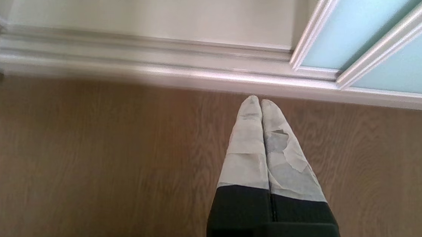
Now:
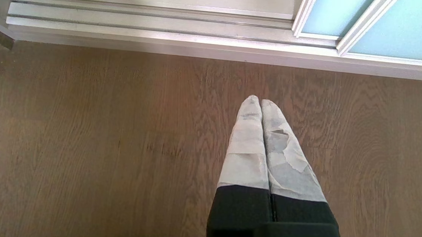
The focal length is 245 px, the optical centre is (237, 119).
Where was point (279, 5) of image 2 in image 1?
[277, 37]
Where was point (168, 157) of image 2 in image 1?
[164, 195]
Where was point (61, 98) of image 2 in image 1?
[52, 133]
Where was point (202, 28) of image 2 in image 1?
[197, 61]
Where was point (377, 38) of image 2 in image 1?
[379, 77]
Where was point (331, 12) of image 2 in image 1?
[331, 50]
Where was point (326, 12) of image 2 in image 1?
[325, 50]
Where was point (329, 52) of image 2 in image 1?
[329, 85]
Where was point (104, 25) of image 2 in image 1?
[96, 58]
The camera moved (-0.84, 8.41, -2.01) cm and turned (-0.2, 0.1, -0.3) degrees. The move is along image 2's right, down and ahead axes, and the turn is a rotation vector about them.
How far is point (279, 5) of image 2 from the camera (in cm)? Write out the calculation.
Same point in image 1: (277, 37)
Lens distortion: small
Corrected for the turn = (277, 37) rotated by (0.2, -0.1, 0.3) degrees = (277, 36)
Disparity in y = 36 − 5 = 31 px
Pixels from centre = 36 − 119 = -83 px
Depth = (focal length × move down − pixels from centre × move ahead) / disparity = (245 × 8.41 − (-83) × (-2.01)) / 31 = (2060.45 − 166.83) / 31 = 1893.62 / 31 = 61.1 cm
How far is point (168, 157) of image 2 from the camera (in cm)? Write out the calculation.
Same point in image 1: (164, 195)
Lens distortion: small
Corrected for the turn = (164, 195) rotated by (0.2, -0.1, 0.3) degrees = (163, 194)
Disparity in y = 194 − 157 = 37 px
Pixels from centre = 194 − 119 = 75 px
Depth = (focal length × move down − pixels from centre × move ahead) / disparity = (245 × 8.41 − 75 × (-2.01)) / 37 = (2060.45 − (-150.75)) / 37 = 2211.2 / 37 = 59.8 cm
